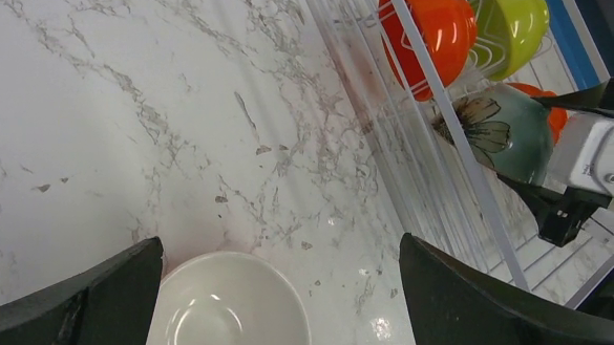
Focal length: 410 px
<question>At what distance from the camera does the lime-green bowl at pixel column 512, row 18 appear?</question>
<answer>411mm</answer>
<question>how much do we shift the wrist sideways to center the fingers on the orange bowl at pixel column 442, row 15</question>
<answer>Right: 136mm</answer>
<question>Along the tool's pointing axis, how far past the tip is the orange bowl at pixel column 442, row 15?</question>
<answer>257mm</answer>
